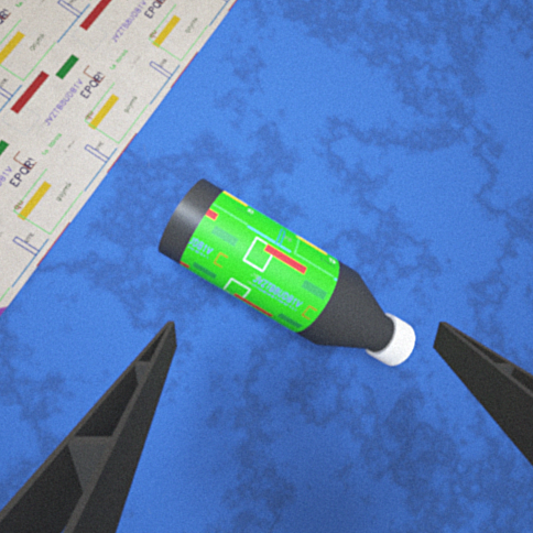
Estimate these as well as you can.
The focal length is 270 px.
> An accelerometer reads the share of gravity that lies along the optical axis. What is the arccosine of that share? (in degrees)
10
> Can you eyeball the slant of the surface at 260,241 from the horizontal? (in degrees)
17
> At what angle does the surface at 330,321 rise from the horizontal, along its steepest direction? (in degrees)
22
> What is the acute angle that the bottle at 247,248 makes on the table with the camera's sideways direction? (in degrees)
30
